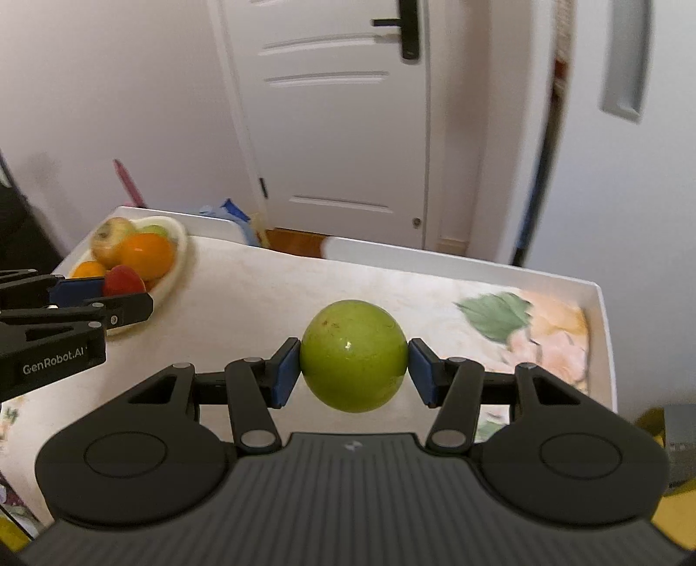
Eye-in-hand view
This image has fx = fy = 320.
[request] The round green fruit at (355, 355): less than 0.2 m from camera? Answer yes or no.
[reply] yes
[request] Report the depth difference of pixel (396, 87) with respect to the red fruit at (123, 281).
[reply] 0.778 m
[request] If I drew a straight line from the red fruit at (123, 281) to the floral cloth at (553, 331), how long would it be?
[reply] 0.331 m
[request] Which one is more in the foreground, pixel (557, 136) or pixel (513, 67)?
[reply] pixel (557, 136)
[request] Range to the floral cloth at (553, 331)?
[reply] 0.240 m
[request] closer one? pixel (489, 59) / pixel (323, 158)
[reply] pixel (489, 59)
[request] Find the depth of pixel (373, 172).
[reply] 1.220 m
